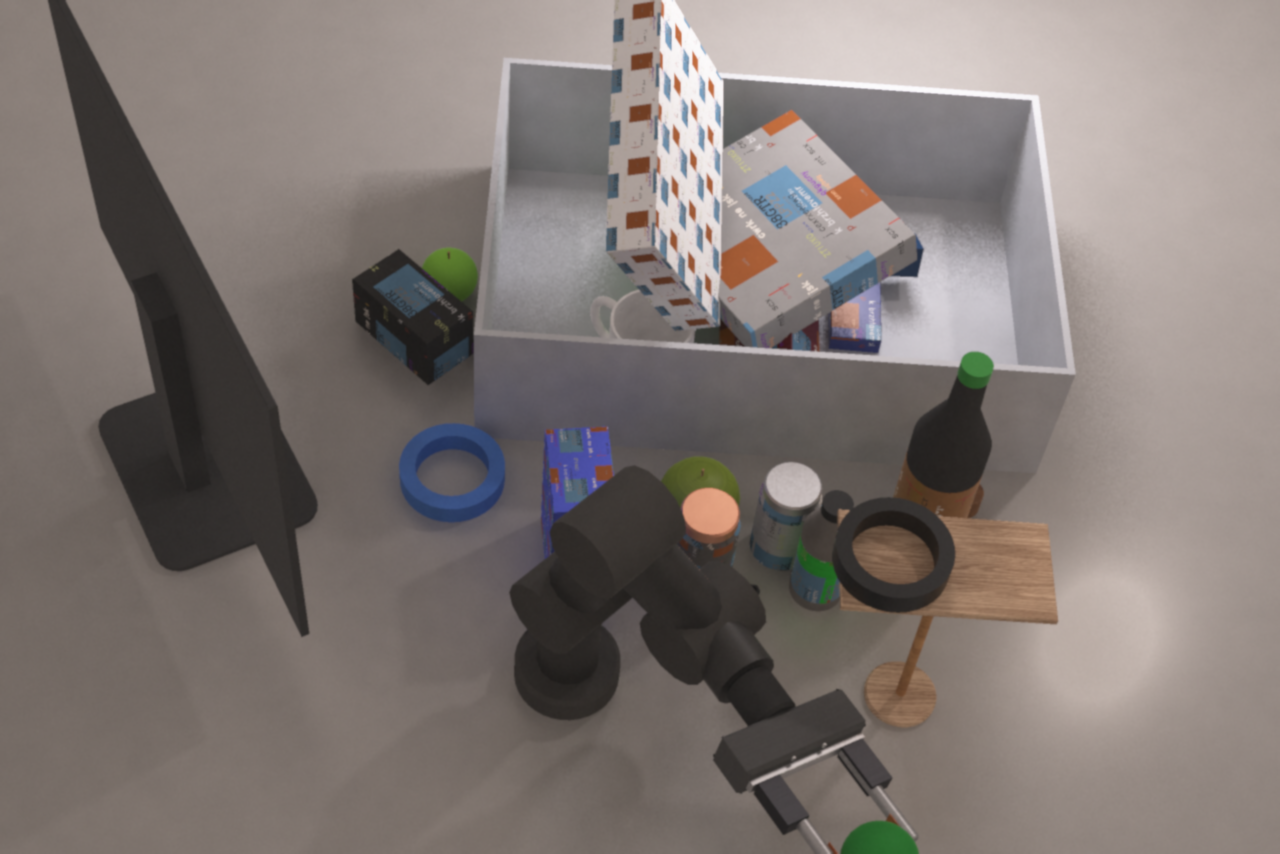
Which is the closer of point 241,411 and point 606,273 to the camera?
point 241,411

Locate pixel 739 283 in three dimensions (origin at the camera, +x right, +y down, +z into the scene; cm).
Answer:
(10.4, -15.0, 200.6)

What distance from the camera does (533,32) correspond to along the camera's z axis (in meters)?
2.411

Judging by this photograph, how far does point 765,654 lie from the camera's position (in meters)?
1.687

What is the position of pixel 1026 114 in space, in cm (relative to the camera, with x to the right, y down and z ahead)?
(43.7, -35.3, 216.6)

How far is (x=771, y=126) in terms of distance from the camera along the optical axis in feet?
6.966

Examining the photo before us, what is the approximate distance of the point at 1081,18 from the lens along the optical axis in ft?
8.189

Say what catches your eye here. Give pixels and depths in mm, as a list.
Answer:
- bottle (950, 445): 1799 mm
- jar (783, 513): 1871 mm

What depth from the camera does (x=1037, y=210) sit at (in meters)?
2.089

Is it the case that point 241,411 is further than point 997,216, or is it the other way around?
point 997,216

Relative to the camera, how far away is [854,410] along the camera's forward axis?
77.60 inches

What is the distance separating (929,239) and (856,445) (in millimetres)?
342

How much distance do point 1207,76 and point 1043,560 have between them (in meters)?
1.009

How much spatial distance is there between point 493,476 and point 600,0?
0.775 m

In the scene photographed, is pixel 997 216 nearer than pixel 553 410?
No

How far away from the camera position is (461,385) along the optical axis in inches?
81.43

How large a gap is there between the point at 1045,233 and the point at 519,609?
0.724 meters

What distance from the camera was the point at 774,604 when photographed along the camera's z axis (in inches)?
75.93
